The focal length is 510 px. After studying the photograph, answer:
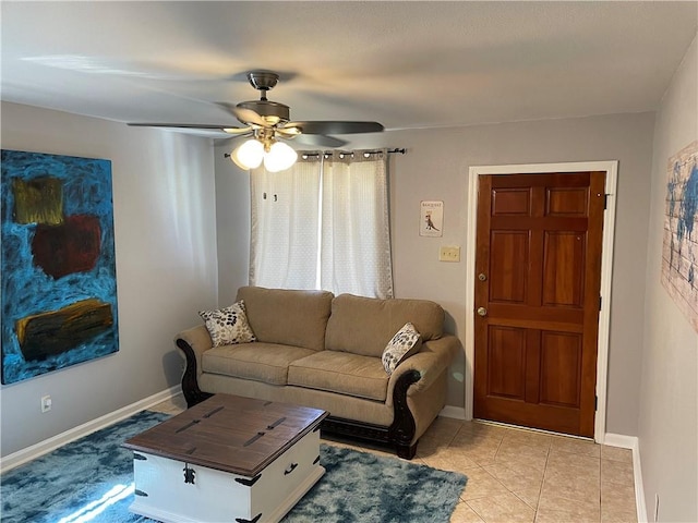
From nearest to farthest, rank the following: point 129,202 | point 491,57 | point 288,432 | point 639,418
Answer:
point 491,57 < point 288,432 < point 639,418 < point 129,202

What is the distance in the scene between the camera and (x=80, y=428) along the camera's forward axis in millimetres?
3818

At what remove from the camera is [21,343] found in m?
3.36

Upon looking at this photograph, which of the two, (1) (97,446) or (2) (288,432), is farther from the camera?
(1) (97,446)

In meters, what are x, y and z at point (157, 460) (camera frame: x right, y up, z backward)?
(-1.04, -1.08, -2.76)

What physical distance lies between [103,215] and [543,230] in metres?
3.34

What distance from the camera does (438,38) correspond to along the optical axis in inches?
78.0

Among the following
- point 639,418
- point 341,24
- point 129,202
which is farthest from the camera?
point 129,202

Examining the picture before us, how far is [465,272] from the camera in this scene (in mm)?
4070

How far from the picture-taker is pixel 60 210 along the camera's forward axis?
3557mm

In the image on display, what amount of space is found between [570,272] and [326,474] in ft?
7.39

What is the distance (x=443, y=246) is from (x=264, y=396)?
1.84 meters

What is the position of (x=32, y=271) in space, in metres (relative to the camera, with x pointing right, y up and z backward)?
(-2.12, -0.07, -3.39)

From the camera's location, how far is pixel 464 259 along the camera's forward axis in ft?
13.3

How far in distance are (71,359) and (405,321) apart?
2499mm

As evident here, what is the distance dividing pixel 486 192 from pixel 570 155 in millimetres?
644

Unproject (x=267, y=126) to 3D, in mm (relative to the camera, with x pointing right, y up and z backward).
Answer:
(-418, 693, -2605)

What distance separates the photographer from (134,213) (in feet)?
13.8

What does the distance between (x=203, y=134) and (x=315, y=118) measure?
1416 mm

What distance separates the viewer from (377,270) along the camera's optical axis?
171 inches

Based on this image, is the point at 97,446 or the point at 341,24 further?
the point at 97,446

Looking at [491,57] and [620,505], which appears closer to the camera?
[491,57]

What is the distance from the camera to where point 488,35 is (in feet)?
6.40
